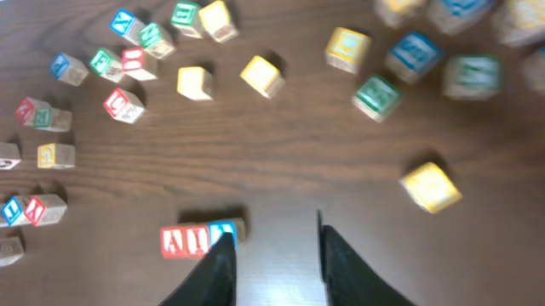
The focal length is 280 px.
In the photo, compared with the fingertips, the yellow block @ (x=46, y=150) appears higher.
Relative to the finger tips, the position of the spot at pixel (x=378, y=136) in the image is higher.
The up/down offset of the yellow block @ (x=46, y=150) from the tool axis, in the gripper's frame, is 81 mm down.
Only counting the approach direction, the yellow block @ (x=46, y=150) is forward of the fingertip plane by 265 mm.
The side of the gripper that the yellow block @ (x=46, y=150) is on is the left.
